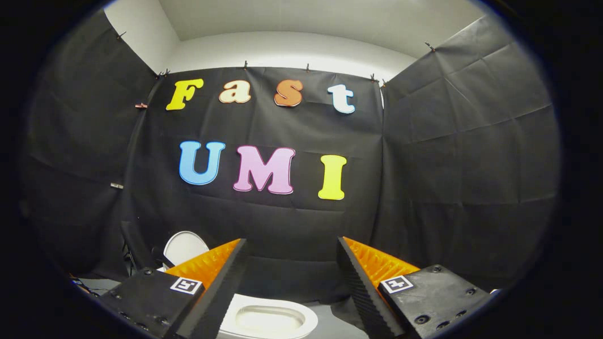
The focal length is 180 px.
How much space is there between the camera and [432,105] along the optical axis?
0.788 m

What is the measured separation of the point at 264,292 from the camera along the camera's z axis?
0.958 m

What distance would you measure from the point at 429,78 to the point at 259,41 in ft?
5.195

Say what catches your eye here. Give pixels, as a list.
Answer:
- wall (466, 180)

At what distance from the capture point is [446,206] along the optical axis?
0.647 metres

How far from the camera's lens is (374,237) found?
107.0cm

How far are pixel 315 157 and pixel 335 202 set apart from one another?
1.101ft

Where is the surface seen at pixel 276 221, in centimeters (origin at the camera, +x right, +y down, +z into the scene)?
(-14.4, 35.9, 104.2)

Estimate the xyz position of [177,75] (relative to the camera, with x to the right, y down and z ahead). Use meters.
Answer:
(-1.083, -0.924, 1.096)

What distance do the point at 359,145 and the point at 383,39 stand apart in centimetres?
179.8

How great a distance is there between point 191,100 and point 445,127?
165.8cm

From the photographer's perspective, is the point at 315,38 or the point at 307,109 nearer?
the point at 307,109

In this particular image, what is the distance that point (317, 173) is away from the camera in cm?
110.5

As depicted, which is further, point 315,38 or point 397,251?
point 315,38

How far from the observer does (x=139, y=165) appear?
0.963 meters

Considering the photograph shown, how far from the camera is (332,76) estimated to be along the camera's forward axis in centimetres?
123.1

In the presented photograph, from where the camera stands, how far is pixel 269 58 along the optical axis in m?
1.268

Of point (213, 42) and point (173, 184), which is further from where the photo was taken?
point (213, 42)
